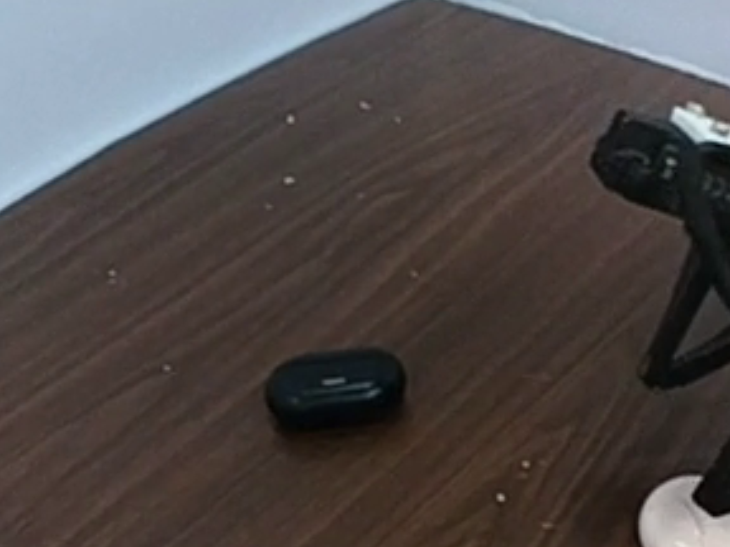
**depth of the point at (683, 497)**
Around 33 cm

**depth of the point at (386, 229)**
Around 53 cm

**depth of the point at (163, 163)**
Around 62 cm

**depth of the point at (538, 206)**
Around 54 cm

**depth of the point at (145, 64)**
Around 68 cm

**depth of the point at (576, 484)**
Around 36 cm

